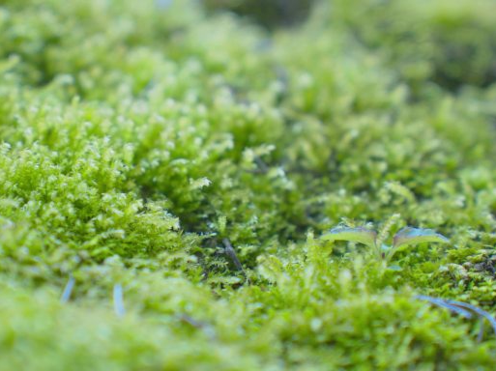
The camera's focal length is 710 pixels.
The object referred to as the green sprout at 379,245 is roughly 2.5 cm long.
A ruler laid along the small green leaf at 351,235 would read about 1.1 cm.
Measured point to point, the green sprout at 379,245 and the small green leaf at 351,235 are 0.7 cm apart.
